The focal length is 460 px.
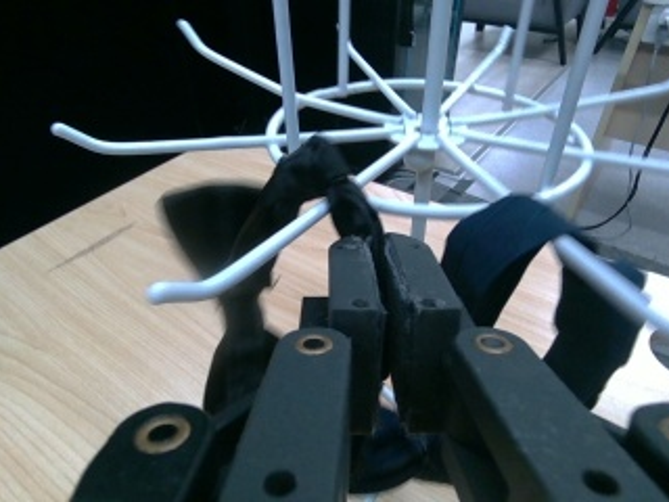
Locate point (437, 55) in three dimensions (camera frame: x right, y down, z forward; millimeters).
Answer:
(30, -57, 133)

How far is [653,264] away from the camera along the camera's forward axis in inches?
53.45

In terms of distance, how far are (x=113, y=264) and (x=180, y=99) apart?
0.884 m

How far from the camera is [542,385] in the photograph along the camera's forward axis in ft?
0.199

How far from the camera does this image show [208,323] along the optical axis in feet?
1.163

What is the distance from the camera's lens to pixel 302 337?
0.235 ft

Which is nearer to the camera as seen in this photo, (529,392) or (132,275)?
(529,392)

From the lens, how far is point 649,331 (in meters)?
0.339

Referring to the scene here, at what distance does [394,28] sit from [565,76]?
1.820m

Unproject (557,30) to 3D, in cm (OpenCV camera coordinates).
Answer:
(127.6, -126.3, 256.7)

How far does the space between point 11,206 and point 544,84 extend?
2.571 meters

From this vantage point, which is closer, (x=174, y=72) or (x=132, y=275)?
(x=132, y=275)

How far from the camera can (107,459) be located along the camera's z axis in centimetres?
5.2

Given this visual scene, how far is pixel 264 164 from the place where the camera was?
0.549 m

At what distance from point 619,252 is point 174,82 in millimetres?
1391

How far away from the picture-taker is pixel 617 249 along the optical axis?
141.7cm

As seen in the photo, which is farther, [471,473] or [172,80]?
[172,80]
